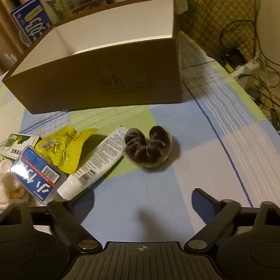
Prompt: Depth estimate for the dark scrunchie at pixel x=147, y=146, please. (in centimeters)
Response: The distance from the camera to the dark scrunchie at pixel x=147, y=146 is 21.7 centimeters.

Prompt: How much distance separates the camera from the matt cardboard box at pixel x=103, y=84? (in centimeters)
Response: From where the picture was taken, the matt cardboard box at pixel x=103, y=84 is about 27.9 centimeters away.

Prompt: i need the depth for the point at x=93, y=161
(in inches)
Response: The point at x=93, y=161 lies at roughly 10.0 inches from the camera.

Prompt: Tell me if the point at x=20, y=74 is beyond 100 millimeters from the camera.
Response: Yes

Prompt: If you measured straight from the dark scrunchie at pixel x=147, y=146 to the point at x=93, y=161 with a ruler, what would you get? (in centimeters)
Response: The vector from the dark scrunchie at pixel x=147, y=146 to the point at x=93, y=161 has a length of 8.6 centimeters.

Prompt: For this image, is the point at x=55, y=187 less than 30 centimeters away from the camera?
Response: Yes

